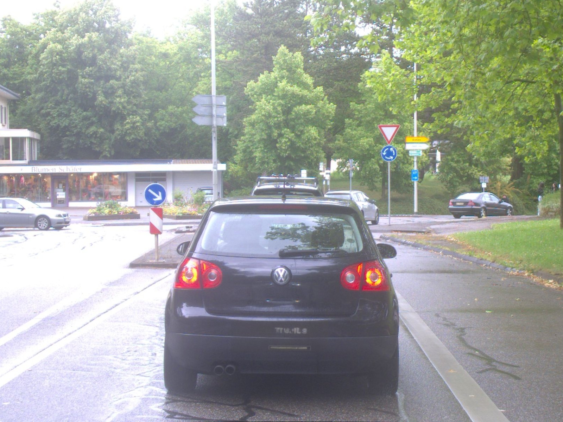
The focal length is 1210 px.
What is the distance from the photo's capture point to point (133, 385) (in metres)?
9.42

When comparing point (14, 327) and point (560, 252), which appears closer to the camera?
point (14, 327)

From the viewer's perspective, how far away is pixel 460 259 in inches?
1062

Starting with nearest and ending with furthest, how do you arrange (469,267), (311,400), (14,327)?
(311,400), (14,327), (469,267)

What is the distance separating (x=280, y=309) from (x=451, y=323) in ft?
20.0

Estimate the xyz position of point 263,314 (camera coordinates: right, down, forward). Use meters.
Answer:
(-0.12, 0.70, 8.17)

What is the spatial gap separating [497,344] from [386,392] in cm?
415

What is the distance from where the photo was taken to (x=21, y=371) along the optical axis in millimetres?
9956

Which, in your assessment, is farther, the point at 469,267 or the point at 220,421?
the point at 469,267

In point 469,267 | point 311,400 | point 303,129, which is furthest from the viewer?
point 303,129

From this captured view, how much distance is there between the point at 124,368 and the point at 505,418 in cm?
351

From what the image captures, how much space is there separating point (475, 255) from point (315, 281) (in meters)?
19.2

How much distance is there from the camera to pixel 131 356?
36.2 ft

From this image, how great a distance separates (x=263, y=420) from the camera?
8.13 m

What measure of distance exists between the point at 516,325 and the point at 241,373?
651 centimetres

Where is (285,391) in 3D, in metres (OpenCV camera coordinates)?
(0.03, 1.35, 9.08)

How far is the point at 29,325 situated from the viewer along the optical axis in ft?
44.0

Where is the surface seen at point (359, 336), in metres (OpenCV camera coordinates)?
(0.53, 0.85, 8.24)

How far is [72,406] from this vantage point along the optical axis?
8.52m

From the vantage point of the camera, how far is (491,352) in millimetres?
11786

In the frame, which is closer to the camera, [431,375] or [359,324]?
[359,324]

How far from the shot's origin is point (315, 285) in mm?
8200

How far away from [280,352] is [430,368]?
282 centimetres
